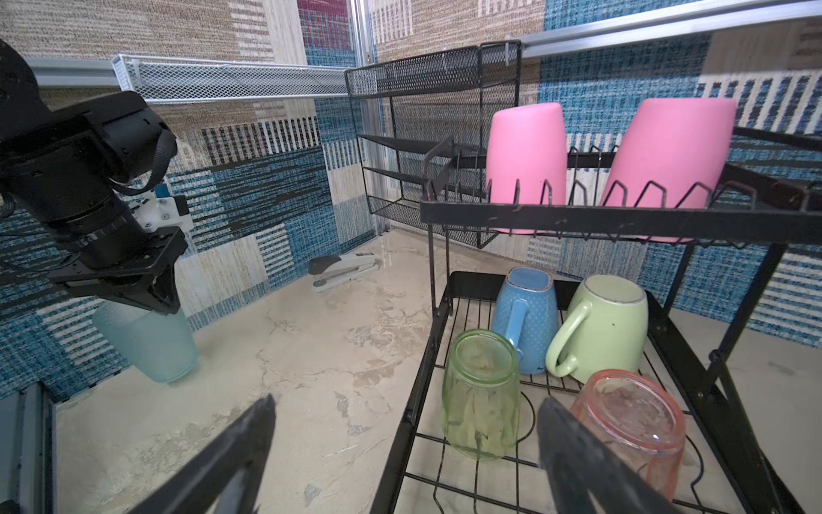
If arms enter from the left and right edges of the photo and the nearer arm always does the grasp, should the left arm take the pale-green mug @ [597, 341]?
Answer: no
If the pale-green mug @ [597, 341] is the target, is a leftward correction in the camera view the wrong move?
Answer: yes
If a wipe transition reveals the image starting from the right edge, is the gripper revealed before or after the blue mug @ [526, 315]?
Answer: after
